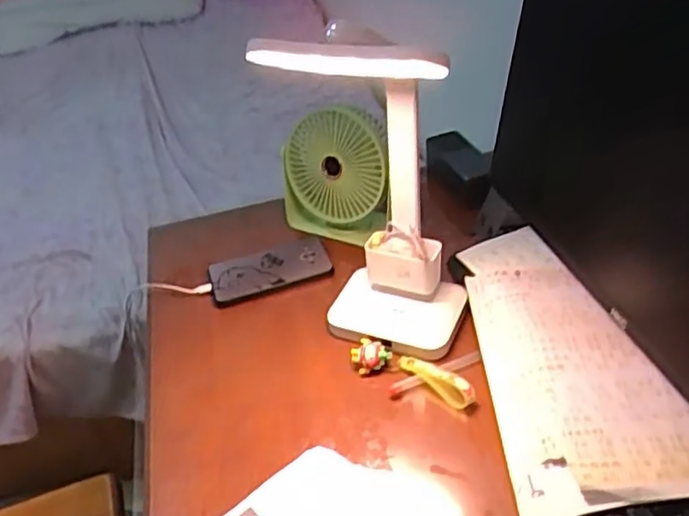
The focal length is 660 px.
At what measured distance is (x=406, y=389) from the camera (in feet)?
2.199

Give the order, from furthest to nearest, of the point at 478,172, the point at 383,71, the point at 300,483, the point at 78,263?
the point at 78,263 → the point at 478,172 → the point at 300,483 → the point at 383,71

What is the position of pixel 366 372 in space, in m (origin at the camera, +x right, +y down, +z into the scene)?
(0.023, 0.120, 0.692)

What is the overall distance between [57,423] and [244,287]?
0.797m

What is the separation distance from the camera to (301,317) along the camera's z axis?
777mm

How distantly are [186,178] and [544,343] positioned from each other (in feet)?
3.980

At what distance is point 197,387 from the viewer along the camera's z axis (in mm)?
730

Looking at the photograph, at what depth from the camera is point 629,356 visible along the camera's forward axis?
0.622 metres

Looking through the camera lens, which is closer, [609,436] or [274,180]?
[609,436]

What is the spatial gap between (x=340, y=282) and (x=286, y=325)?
86 millimetres

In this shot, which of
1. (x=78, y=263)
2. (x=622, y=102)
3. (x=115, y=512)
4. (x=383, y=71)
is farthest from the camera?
(x=78, y=263)

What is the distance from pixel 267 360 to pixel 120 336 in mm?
671

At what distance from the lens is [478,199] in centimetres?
85.4

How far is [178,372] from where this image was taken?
29.57 inches

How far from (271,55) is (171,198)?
112.7cm

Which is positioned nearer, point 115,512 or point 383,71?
point 383,71

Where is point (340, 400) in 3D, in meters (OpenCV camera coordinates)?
(-0.004, 0.145, 0.669)

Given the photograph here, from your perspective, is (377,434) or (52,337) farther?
(52,337)

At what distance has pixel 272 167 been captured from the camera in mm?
1571

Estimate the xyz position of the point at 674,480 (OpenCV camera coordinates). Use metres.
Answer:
(0.260, 0.175, 0.518)

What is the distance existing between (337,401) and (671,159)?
18.81 inches

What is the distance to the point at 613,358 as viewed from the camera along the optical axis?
62.1cm

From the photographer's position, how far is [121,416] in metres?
1.380
